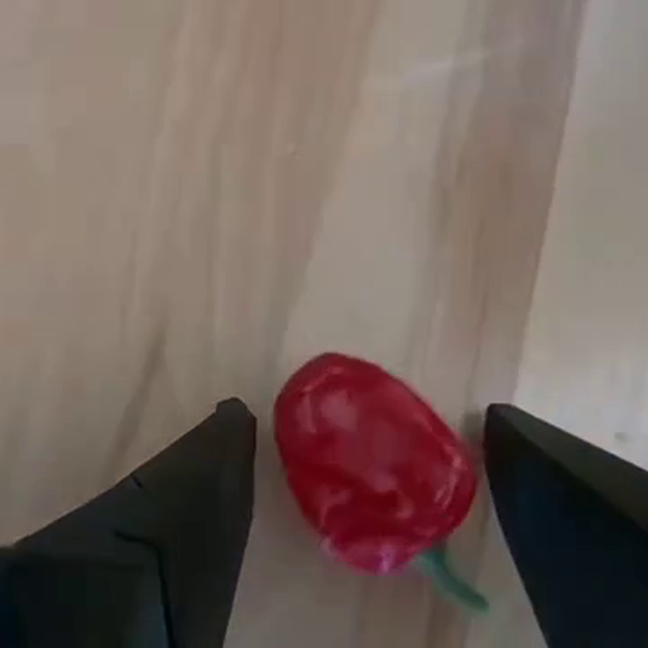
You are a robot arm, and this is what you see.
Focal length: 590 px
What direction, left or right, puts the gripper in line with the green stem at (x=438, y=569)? Right
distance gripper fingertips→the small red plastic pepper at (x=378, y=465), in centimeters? 2.2 cm
